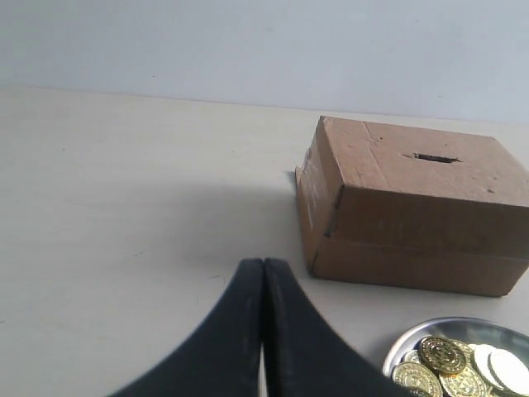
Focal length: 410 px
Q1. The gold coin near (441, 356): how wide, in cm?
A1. 3.7

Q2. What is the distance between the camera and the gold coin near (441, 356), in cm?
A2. 30.9

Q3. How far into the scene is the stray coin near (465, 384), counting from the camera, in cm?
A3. 29.6

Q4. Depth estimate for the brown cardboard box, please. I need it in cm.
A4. 32.7

